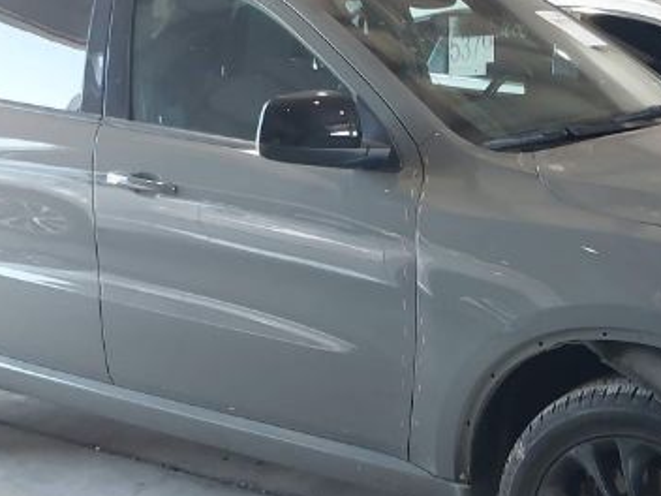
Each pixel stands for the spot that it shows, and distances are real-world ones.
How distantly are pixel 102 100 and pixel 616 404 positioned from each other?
65.6 inches

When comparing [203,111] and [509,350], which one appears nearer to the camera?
[509,350]

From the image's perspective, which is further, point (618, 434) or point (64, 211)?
point (64, 211)

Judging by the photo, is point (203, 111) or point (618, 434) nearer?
point (618, 434)

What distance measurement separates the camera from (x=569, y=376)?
2.91 meters

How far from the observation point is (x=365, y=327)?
299 centimetres

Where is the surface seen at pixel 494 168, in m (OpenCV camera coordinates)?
(0.38, -0.18, 2.85)

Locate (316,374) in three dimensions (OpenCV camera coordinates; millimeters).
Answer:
(-34, 319, 3111)

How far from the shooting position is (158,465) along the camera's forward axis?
4105 millimetres

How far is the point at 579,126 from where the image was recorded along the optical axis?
317 cm

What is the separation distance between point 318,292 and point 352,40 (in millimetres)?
630

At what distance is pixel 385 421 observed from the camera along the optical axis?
3038mm

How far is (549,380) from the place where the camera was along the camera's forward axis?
2.93 meters

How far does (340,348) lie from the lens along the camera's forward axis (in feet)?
9.99

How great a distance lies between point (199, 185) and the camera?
3.22m

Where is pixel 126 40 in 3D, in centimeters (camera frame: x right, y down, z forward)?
(-55, -57, 346)

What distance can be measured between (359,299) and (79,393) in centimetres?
110

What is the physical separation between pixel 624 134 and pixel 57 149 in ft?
5.08

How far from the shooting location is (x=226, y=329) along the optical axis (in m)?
3.25

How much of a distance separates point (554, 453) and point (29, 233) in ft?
5.48

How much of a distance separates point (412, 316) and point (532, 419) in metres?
0.39
